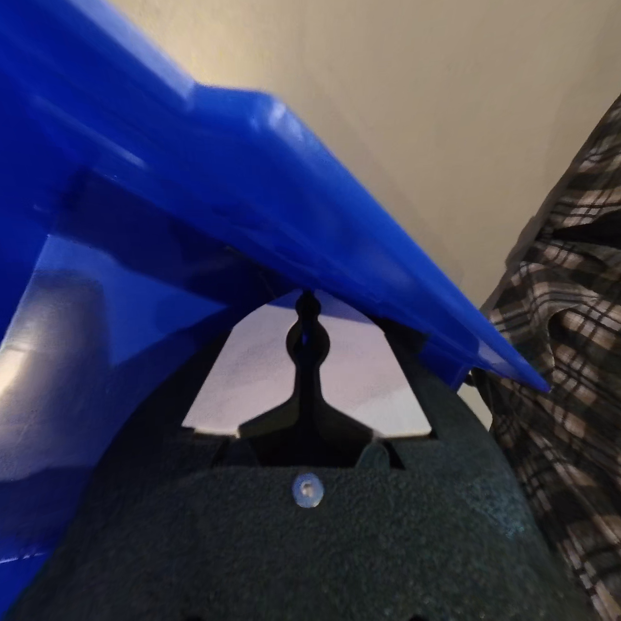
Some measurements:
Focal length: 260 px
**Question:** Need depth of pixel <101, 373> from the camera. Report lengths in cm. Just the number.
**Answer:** 11.9

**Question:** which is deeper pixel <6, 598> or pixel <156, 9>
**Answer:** pixel <6, 598>

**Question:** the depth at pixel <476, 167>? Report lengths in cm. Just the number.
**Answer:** 21.8

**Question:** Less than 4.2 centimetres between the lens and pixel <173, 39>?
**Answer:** no

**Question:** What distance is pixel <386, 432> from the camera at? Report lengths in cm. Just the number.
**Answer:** 6.4

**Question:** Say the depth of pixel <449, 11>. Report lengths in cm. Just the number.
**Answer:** 15.2

